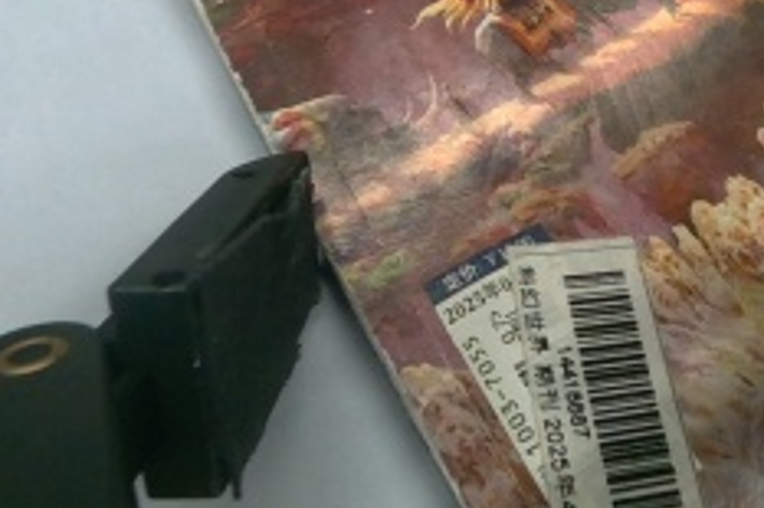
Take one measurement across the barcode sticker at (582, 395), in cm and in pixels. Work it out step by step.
Actual size ≈ 1.7 cm
Opposite edges: (535, 405), (667, 379)
Size in the image = √((667 - 535)² + (405 - 379)²) = 135 px
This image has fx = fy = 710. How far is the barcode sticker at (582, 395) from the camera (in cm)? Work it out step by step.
Depth = focal length × actual size / size in the image = 710 × 1.7 / 135 = 8.9 cm
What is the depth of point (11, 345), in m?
0.060
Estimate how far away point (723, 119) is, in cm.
10.7
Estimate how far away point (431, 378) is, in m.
0.096
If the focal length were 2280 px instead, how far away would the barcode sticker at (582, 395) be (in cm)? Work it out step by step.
Depth = focal length × actual size / size in the image = 2280 × 1.7 / 135 = 28.7 cm
